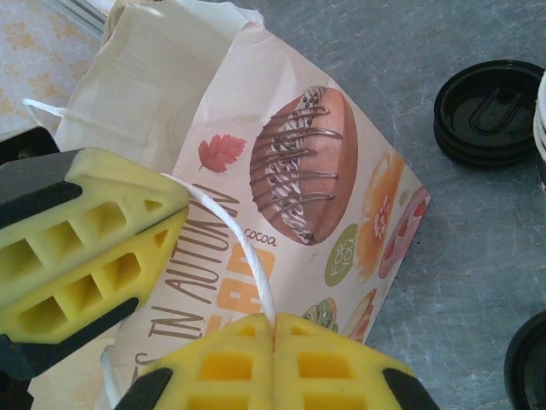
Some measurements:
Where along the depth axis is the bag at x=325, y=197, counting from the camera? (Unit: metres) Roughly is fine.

Roughly 0.16 metres from the viewpoint.

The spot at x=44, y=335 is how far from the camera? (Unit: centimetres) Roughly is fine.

Its depth is about 10 centimetres.

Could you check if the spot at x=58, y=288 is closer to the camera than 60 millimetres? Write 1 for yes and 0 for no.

0

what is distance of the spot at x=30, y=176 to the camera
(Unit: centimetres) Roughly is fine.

I'd say 10 centimetres.

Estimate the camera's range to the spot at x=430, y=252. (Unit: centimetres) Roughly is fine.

32 centimetres.

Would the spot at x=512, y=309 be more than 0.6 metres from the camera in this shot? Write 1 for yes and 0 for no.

0

